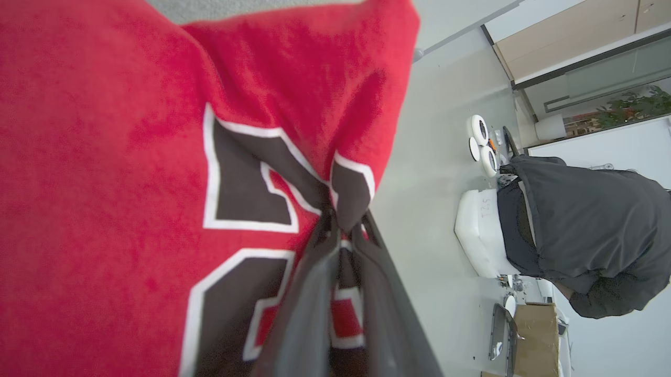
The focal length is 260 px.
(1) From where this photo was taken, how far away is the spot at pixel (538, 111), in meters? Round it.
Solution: 3.3 m.
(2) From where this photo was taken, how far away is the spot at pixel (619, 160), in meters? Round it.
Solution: 2.2 m.
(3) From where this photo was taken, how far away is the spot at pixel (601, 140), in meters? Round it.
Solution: 2.4 m.
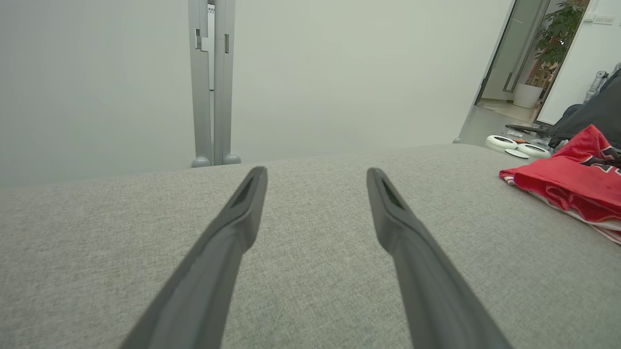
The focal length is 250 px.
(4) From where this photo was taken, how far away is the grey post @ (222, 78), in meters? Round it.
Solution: 0.5 m.
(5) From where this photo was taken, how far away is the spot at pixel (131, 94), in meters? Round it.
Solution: 0.4 m.
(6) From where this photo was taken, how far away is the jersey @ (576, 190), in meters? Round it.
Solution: 0.3 m.
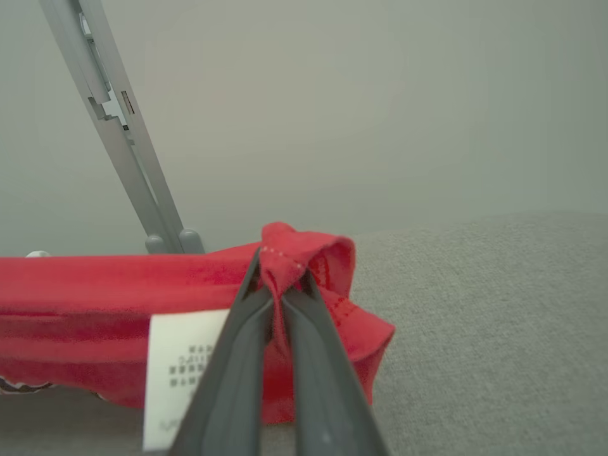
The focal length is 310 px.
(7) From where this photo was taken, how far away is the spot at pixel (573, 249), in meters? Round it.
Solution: 0.3 m.
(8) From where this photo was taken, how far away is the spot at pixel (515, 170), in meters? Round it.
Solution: 0.6 m.
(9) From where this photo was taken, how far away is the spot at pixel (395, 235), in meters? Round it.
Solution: 0.3 m.
